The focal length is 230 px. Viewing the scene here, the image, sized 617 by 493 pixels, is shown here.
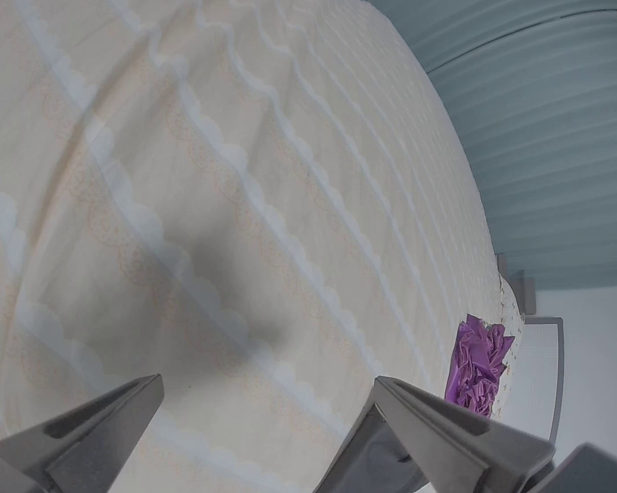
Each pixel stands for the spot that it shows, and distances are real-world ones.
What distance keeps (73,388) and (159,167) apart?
5.28 inches

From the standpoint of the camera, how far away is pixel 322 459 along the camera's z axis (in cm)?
16.5

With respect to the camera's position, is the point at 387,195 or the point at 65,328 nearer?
the point at 65,328

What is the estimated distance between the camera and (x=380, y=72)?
413 millimetres

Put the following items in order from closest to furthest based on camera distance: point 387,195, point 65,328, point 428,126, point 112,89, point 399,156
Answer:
point 65,328 < point 112,89 < point 387,195 < point 399,156 < point 428,126

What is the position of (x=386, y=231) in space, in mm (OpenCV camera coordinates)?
(94, -19, 280)

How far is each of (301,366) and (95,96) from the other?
239 millimetres

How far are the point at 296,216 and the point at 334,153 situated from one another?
3.74 inches

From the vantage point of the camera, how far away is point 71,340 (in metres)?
0.069

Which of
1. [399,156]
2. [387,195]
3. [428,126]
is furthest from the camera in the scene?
[428,126]

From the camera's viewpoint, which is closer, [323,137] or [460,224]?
[323,137]

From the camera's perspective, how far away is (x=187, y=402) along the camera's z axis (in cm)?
10.5

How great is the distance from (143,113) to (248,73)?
10.8 centimetres

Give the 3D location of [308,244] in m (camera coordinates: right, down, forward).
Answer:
(0.000, -0.001, 0.190)

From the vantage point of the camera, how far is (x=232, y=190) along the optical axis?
150 mm

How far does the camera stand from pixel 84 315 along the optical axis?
77 millimetres

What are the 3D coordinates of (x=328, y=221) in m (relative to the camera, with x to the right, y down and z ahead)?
(0.019, -0.023, 0.211)

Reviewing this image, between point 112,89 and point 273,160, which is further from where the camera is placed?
point 273,160

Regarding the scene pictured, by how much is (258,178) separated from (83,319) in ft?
0.478

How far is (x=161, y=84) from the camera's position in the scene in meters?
0.121

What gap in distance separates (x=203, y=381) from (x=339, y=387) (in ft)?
0.428

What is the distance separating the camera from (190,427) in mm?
102

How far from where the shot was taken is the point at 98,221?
89 mm
